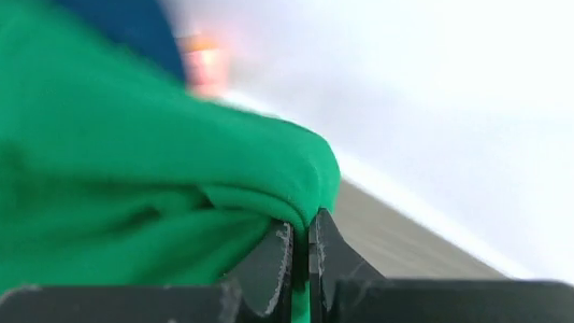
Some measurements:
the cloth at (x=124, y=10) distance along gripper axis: 31cm.
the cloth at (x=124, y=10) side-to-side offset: Left 19cm.
